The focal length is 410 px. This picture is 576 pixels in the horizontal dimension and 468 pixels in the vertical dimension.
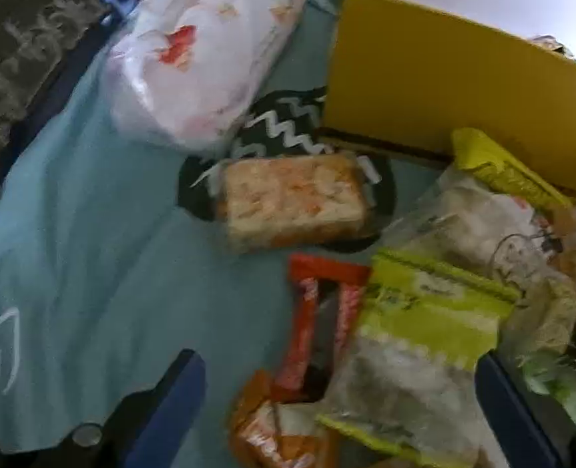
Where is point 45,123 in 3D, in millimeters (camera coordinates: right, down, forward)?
(-166, -75, 239)

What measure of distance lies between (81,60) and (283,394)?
26.1 cm

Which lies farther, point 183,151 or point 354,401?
point 183,151

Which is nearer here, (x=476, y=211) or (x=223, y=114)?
(x=476, y=211)

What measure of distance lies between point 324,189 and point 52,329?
0.180 metres

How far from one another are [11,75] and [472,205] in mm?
289

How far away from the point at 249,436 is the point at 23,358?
13.5 cm

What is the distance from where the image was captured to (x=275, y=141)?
0.268 meters

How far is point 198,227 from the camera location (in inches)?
9.57

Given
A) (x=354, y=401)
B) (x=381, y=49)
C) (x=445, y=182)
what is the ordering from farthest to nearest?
1. (x=445, y=182)
2. (x=381, y=49)
3. (x=354, y=401)

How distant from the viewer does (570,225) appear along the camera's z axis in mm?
203

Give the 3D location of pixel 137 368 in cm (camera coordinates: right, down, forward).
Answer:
(-8.3, 7.1, 20.5)

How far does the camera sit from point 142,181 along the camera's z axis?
255mm

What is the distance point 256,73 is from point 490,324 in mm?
206

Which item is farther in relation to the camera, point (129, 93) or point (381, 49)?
point (129, 93)

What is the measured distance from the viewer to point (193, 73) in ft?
0.790

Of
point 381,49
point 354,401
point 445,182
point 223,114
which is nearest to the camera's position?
point 354,401

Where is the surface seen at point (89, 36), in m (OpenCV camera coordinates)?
(-0.150, -0.145, 0.255)

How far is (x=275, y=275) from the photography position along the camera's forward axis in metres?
0.233

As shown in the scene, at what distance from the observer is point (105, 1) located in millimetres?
260

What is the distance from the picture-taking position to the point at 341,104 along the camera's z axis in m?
0.236

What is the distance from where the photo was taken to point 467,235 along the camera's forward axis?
204mm

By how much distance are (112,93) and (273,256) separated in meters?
0.145
